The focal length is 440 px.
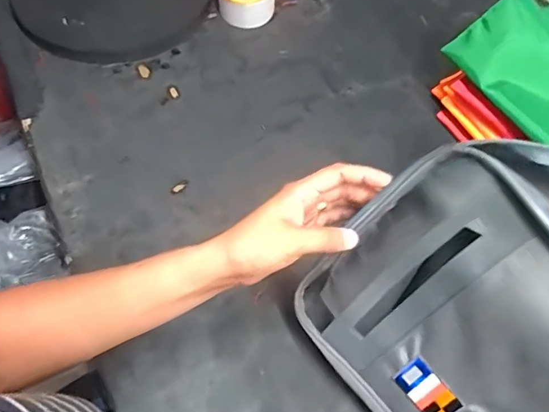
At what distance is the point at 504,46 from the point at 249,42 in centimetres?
33.8

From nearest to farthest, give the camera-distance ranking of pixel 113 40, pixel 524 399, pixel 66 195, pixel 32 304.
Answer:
pixel 524 399
pixel 32 304
pixel 66 195
pixel 113 40

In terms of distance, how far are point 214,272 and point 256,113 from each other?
0.293 m

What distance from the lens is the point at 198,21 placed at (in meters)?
0.632

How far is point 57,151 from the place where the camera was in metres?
0.552

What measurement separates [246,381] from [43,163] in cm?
34.9

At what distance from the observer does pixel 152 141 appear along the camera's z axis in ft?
1.795

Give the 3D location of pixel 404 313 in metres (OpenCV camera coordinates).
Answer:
(0.106, 0.086, 0.356)

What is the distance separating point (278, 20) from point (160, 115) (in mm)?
237

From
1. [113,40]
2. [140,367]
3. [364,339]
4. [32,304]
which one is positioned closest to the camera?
[32,304]

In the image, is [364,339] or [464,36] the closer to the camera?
[364,339]

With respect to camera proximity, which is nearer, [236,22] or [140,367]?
[140,367]

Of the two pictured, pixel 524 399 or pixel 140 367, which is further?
pixel 140 367

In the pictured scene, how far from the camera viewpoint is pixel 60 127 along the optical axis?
56.3cm

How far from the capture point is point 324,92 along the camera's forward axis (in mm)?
593

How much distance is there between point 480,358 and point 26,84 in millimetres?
615

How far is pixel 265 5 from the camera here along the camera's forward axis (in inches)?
24.10

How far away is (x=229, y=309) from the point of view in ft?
1.513

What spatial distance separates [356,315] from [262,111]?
0.305 m

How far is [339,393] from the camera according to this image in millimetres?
424

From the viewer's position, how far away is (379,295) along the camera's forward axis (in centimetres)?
36.7

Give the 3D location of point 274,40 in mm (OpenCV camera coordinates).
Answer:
(1, -243, 634)

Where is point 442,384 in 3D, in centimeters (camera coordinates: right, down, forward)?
(13.3, 14.0, 34.8)
